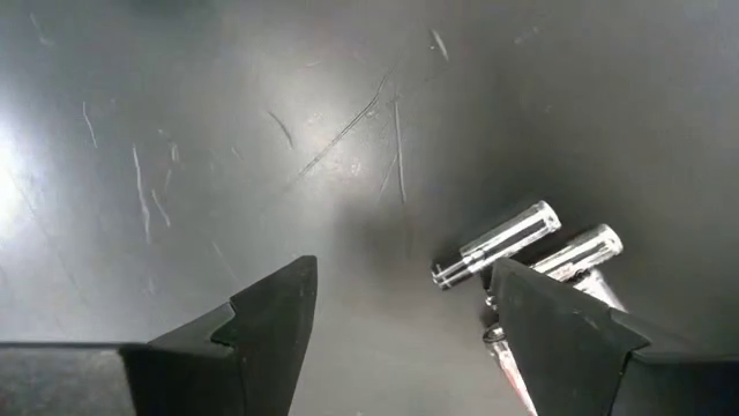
camera-to-batteries at <510, 237> distance	0.12 meters.
estimated depth of pixel <292, 255>	0.15 meters.
pixel <30, 303> z-depth	0.18 meters.
farthest of pixel <696, 245> and pixel <107, 120>	Pixel <107, 120>.
